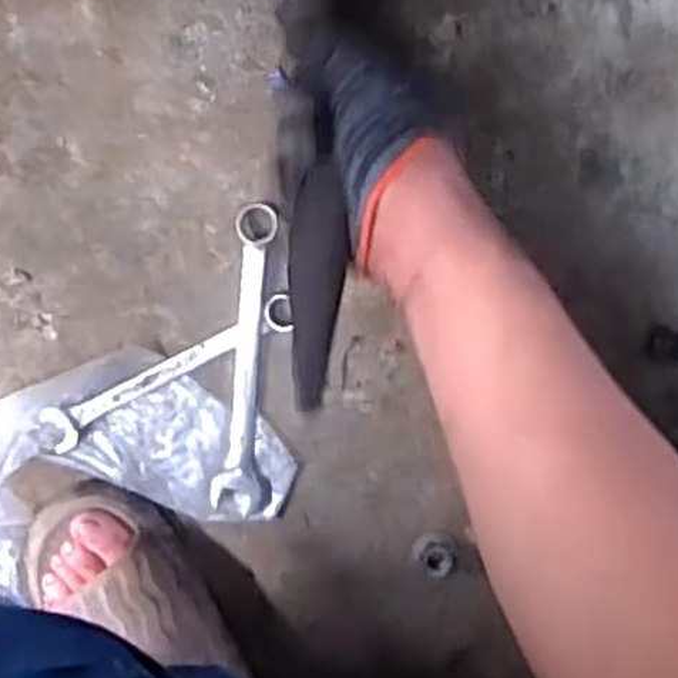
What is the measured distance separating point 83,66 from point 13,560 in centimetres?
35.7

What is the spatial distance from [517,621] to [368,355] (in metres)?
0.291

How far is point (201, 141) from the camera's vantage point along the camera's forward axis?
0.656m

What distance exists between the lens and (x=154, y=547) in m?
0.681

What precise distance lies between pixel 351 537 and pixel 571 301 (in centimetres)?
22.8

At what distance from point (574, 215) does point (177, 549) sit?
36.8 centimetres

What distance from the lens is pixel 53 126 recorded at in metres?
0.657

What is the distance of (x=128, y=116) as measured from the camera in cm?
65.3

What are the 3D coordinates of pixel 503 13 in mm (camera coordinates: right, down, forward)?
(112, -221, 634)

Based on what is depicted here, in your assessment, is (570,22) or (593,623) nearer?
(593,623)

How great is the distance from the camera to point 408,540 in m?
0.681

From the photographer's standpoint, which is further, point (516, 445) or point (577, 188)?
point (577, 188)

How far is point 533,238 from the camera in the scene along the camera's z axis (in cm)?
65.2

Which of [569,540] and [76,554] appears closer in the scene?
[569,540]

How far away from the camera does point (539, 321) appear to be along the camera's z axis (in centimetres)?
40.7

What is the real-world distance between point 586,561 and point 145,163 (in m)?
0.419

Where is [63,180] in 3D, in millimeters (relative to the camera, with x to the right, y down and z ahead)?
(-197, -113, 663)

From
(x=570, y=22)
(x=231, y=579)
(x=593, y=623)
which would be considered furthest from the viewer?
(x=231, y=579)

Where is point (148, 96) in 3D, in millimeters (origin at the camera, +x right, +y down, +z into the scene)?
(-134, -171, 651)

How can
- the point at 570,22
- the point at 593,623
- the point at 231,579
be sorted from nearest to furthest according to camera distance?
the point at 593,623, the point at 570,22, the point at 231,579

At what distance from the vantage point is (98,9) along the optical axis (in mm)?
642

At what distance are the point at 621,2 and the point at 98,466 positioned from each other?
0.490 meters

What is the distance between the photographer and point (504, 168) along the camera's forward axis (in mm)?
650
